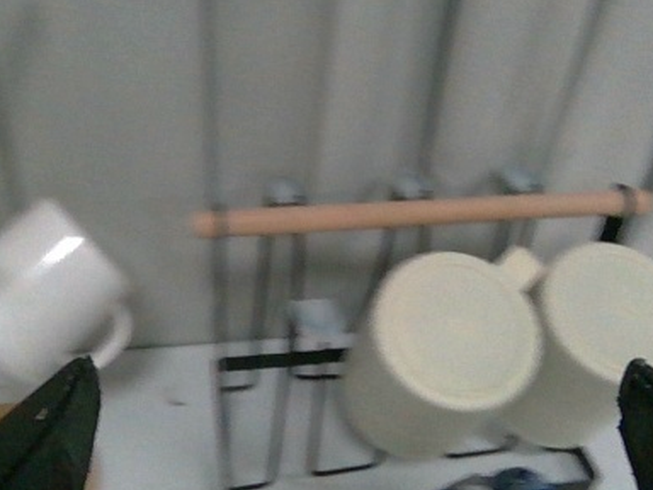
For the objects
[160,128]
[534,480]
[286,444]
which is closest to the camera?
[534,480]

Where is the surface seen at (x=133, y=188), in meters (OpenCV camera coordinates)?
(-0.108, -0.032, 0.373)

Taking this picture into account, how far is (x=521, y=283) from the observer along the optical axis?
32.8 cm

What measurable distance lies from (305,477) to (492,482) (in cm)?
23.0

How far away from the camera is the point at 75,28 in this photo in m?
0.303

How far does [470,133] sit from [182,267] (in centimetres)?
19.4

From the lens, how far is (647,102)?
0.412 m

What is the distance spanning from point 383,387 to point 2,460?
245mm

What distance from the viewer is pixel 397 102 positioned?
0.385 metres

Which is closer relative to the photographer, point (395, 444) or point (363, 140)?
point (395, 444)

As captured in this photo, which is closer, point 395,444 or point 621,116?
point 395,444

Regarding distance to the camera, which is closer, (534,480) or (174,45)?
(534,480)

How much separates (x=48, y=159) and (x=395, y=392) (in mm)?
211

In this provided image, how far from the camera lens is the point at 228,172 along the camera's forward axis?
0.390 metres

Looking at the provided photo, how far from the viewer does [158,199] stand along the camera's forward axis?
38.4 centimetres

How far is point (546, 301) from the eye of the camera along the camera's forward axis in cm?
32.2

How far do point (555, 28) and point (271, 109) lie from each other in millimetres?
158

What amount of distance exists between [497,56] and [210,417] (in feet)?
0.932

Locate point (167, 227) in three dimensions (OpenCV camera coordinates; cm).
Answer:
(-9.5, -1.1, 39.8)

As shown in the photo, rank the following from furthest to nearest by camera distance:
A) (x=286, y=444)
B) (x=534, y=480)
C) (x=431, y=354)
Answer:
1. (x=286, y=444)
2. (x=431, y=354)
3. (x=534, y=480)

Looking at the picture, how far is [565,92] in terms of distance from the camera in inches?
15.65

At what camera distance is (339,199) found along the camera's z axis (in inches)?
16.06

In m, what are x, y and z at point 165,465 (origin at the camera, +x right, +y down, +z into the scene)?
(-0.099, 0.135, 0.415)
